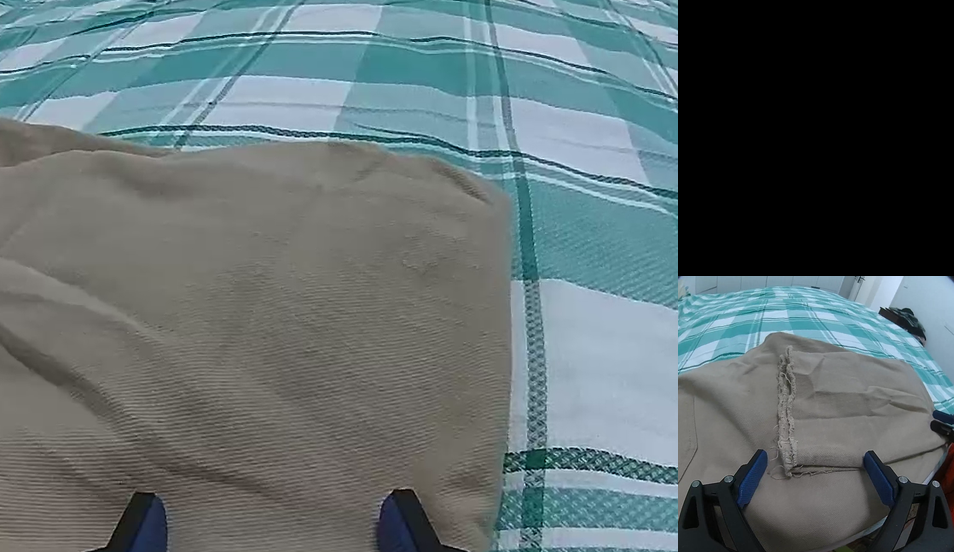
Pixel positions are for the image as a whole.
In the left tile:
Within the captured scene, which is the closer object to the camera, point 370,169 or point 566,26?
point 370,169

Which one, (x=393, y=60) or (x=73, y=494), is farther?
(x=393, y=60)

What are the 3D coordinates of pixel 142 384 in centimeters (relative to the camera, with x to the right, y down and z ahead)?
(-5.2, 2.8, 12.9)

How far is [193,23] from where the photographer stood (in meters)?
0.465

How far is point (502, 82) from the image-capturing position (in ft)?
1.110

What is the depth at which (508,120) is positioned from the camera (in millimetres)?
297

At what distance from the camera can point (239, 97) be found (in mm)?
323

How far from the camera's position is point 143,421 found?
122 mm

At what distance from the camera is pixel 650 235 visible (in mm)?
217

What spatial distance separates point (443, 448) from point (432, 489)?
0.44 inches

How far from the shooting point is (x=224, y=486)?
0.375 ft

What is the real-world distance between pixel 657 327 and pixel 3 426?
225mm

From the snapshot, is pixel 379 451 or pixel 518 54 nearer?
pixel 379 451

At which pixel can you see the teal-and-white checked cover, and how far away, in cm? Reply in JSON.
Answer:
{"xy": [604, 142], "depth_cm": 28.3}

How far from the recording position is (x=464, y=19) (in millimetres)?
435

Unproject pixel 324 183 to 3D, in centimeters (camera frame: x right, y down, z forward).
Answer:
(-0.5, -3.2, 18.4)

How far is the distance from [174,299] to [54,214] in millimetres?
86

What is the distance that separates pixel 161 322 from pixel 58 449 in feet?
0.156
